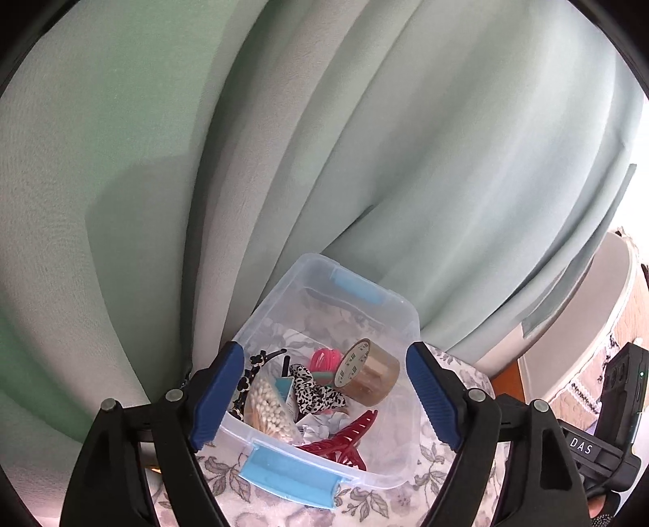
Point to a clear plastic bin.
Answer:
(284, 292)

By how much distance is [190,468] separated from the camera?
0.042 m

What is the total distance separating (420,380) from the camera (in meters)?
0.093

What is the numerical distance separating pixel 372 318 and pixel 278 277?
0.182 m

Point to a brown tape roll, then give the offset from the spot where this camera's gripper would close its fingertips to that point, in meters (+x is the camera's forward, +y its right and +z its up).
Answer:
(369, 373), offset (0.159, 0.059, -0.084)

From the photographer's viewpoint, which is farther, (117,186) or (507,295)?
(507,295)

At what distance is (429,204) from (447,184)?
45mm

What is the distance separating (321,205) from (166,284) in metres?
0.253

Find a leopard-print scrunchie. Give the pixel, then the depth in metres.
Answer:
[314,391], 0.308 metres

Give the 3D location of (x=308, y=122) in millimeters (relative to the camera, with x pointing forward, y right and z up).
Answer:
(230, -16, 169)

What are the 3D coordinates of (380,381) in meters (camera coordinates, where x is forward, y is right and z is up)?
(0.291, 0.073, -0.131)

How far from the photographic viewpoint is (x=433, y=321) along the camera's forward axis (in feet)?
1.698

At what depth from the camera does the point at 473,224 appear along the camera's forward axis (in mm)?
372

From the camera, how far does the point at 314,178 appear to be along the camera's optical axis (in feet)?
1.013

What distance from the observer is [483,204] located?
1.128 ft

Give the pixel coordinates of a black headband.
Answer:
(260, 359)

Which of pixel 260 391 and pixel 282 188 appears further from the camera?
pixel 282 188

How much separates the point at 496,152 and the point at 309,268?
36.0cm

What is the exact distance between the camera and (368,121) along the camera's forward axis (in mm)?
292

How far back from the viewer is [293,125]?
7.34 inches

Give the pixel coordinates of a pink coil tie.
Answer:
(325, 359)

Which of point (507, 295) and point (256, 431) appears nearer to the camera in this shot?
point (256, 431)
